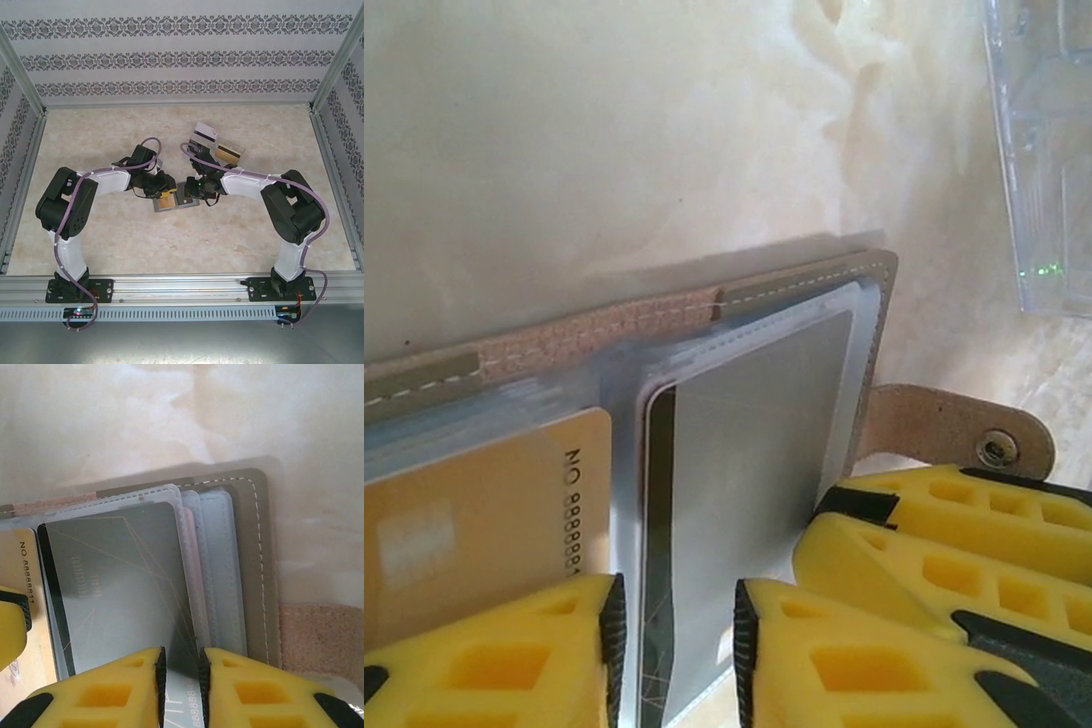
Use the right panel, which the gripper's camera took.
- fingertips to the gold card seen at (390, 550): 1.7 in
